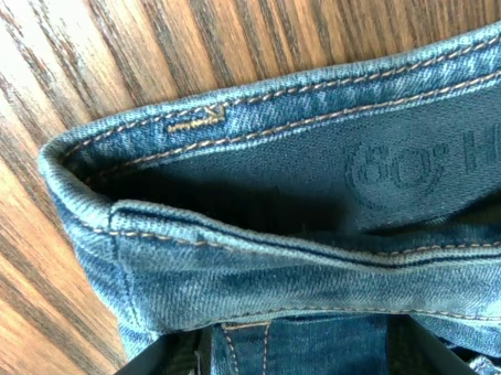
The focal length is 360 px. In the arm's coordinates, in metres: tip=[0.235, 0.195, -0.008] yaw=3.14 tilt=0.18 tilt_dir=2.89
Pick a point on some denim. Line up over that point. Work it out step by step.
Denim: pixel (414, 183)
Going straight down, the gripper lands at: (296, 319)
Gap right in the picture: about 0.026 m
Gap up in the picture: about 0.040 m
Picture right, in the arm's axes = (cos(yaw), sin(yaw)) = (cos(3.14), sin(3.14)) = (-1.000, 0.002)
Picture up, in the arm's axes = (-sin(yaw), cos(yaw)) = (-0.002, -1.000)
Move = gap right * picture right + gap up * picture up = 0.026 * (-1.000, 0.002) + 0.040 * (-0.002, -1.000) = (-0.026, -0.040) m
New position = tip + move = (0.235, 0.195) + (-0.026, -0.040) = (0.209, 0.155) m
Distance to move = sqrt((-0.026)^2 + (-0.040)^2) = 0.048 m
Lined up already (within 0.02 m)? 0.048 >= 0.02, so no
